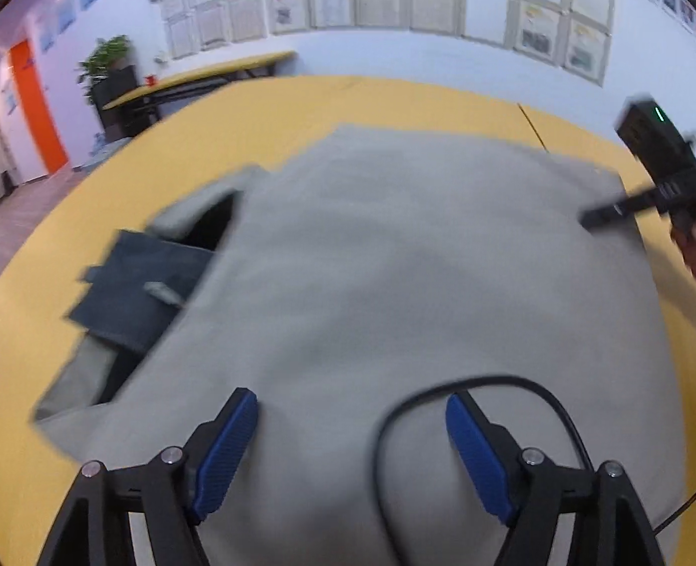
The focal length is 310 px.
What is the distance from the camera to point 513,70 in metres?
1.06

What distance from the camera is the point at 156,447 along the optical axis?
3.94 inches

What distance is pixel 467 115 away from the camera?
0.47 metres

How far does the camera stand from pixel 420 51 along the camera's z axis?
1174mm

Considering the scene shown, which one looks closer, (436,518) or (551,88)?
(436,518)

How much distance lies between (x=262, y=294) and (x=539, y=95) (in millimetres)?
1682

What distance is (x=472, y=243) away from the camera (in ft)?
0.58

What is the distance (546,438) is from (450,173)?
210 mm

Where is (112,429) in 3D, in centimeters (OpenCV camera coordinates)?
(-11.8, 6.9, 10.5)

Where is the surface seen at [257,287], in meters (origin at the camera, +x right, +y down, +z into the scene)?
(-0.048, 0.002, 0.157)

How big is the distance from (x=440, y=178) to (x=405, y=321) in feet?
0.47

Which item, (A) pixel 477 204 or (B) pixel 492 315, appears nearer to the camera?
(B) pixel 492 315

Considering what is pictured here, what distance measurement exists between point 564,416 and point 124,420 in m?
0.21

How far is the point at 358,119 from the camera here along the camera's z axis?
0.43m

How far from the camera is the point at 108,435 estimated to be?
4.04 inches

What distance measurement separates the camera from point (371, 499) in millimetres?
90

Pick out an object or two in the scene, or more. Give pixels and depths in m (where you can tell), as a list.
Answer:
- yellow round table (87,220)
- black cable (378,470)
- side table (202,79): 1.272 m
- grey garment (411,280): 0.159 m

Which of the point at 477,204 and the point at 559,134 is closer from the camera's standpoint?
the point at 477,204
